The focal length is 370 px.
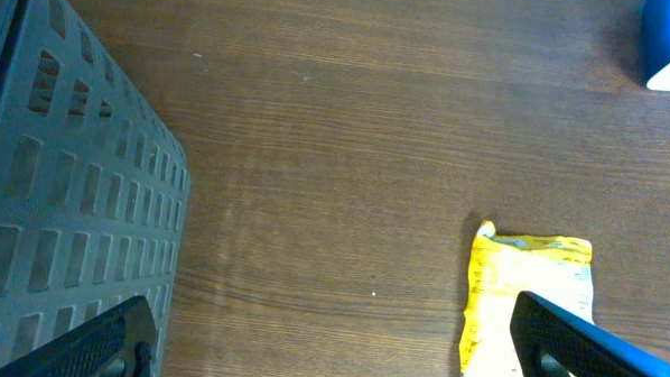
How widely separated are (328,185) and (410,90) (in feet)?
0.466

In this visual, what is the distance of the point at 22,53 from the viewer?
0.474 ft

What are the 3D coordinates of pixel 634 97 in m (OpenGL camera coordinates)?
(0.337, 0.103, -0.404)

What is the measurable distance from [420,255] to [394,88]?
18.5cm

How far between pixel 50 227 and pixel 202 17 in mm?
337

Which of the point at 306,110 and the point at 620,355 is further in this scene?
the point at 306,110

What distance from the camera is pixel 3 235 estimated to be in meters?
0.145

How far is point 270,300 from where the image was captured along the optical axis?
36.1 cm

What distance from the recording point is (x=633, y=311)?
1.174 feet

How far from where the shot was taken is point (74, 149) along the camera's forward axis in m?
0.184

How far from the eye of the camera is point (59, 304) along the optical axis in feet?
0.602

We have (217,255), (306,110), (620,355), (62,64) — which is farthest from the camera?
(306,110)

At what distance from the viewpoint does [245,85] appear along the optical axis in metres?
0.408

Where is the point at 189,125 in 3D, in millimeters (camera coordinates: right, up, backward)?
(-159, 70, -398)

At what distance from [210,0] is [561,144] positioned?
1.430 feet

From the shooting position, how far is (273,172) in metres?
0.387

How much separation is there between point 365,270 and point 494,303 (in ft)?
0.407

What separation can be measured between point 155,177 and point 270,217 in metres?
0.121

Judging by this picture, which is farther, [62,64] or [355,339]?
[355,339]

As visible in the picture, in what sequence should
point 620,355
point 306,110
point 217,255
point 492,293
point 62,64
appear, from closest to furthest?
point 620,355 → point 62,64 → point 492,293 → point 217,255 → point 306,110

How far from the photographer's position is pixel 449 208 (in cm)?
37.9

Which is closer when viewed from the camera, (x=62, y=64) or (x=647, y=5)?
(x=62, y=64)

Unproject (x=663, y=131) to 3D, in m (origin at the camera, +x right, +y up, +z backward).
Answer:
(0.362, 0.062, -0.396)
